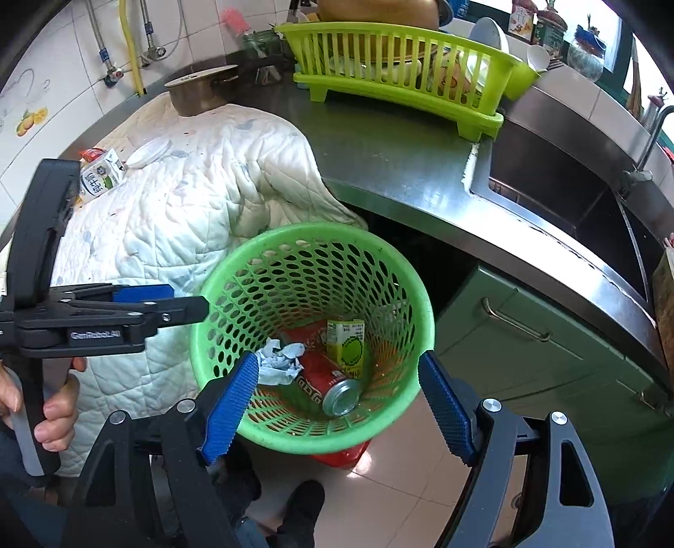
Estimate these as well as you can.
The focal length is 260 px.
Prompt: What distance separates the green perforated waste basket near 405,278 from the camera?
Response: 0.295 meters.

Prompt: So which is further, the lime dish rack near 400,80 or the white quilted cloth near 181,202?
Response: The lime dish rack.

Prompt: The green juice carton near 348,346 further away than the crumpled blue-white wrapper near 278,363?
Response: Yes.

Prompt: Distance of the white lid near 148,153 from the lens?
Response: 0.345 meters.

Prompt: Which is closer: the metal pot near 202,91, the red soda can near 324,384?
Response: The red soda can.

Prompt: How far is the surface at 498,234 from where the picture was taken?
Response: 0.245 meters.

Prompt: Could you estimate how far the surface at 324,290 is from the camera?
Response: 0.435 meters.

